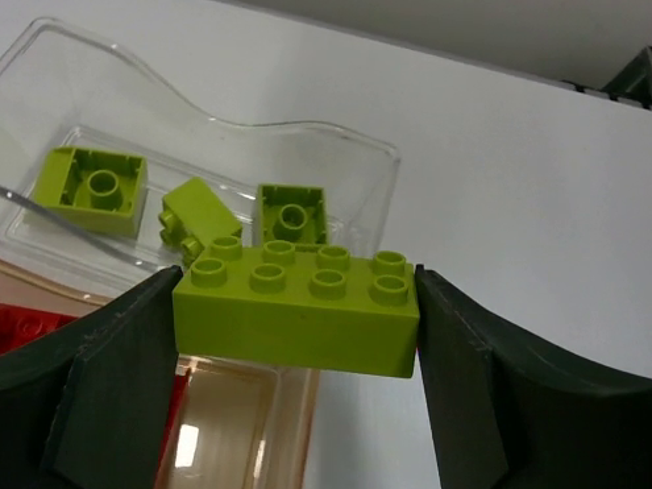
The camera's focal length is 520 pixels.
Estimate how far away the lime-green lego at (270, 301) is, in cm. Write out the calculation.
Physical span ≈ 6.1 cm
Endpoints: (174, 292), (418, 316)
Span in the image = √((418 − 174)² + (316 − 292)²) = 245 px
Distance = focal length × physical span ÷ span in the image = 520 × 6.1 ÷ 245 = 12.9 cm
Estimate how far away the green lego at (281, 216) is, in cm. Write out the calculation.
Physical span ≈ 3.3 cm
Endpoints: (255, 215), (326, 220)
Span in the image = √((326 − 255)² + (220 − 215)²) = 71 px
Distance = focal length × physical span ÷ span in the image = 520 × 3.3 ÷ 71 = 24.2 cm
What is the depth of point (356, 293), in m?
0.134
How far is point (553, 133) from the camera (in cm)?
34.0
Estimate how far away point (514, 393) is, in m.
0.071
